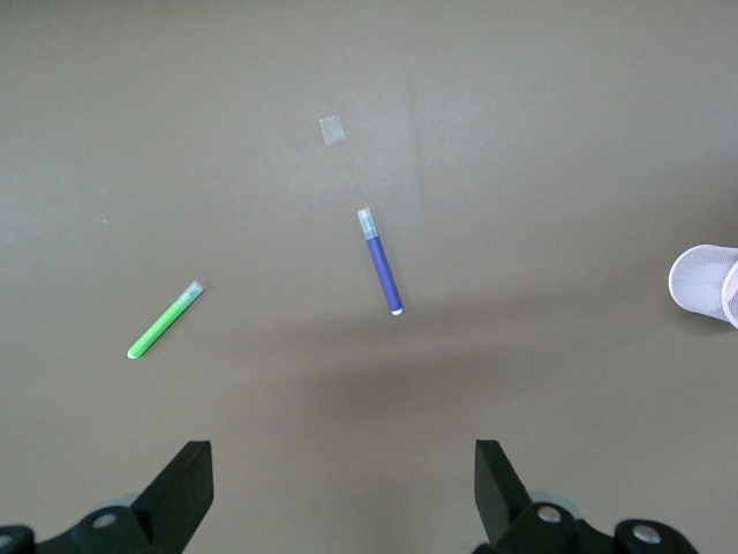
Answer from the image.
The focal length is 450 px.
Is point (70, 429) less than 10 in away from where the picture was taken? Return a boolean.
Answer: False
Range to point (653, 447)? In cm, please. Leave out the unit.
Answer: 55.5
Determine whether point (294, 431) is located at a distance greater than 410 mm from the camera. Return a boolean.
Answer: True
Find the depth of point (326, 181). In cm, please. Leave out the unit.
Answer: 53.0
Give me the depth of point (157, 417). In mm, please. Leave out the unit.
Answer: 584
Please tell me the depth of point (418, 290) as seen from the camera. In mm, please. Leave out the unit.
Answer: 543
